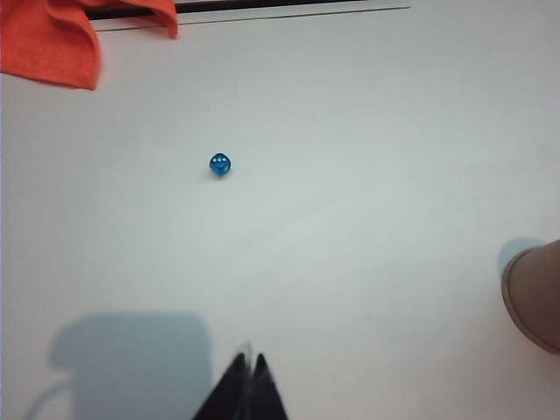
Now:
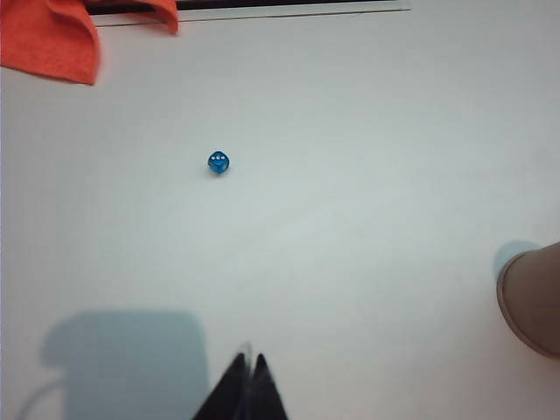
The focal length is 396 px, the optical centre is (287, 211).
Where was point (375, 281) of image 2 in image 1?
[379, 280]
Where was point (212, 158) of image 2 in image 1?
[213, 160]
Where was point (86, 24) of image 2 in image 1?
[86, 29]
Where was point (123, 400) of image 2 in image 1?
[129, 402]
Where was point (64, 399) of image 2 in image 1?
[70, 402]
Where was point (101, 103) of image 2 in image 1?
[102, 107]
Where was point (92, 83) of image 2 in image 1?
[93, 88]
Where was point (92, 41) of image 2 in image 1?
[92, 46]
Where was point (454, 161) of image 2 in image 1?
[456, 158]
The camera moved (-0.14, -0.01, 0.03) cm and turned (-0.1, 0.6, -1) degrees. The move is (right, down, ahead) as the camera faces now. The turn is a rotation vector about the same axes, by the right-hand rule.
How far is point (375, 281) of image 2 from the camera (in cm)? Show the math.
Same point in image 1: (379, 280)
Lens distortion: small
With the camera's turn undone = (379, 280) rotated by (0.1, -0.6, 1) degrees = (373, 281)
Parallax in x = 373 − 375 = -2 px, too small to triangulate
Depth ≈ 26.4 cm
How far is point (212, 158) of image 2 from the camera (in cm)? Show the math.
Same point in image 1: (213, 160)
Lens distortion: small
With the camera's turn undone = (213, 160) rotated by (0.1, -0.6, 1) degrees = (210, 158)
Parallax in x = 210 − 212 = -2 px, too small to triangulate
Depth ≈ 27.9 cm
